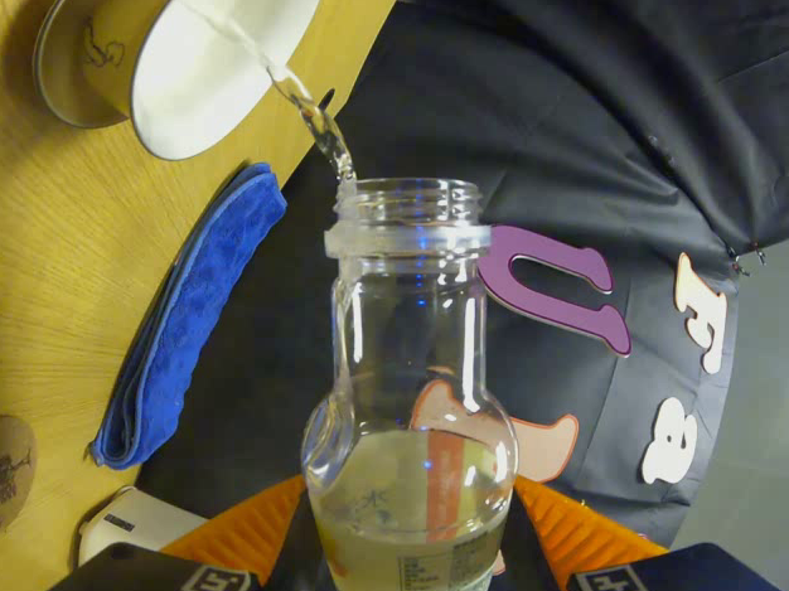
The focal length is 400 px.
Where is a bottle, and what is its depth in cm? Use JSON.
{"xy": [407, 434], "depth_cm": 9.4}
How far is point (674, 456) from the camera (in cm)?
78.5
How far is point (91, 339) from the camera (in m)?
0.23
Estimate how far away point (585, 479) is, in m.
0.66
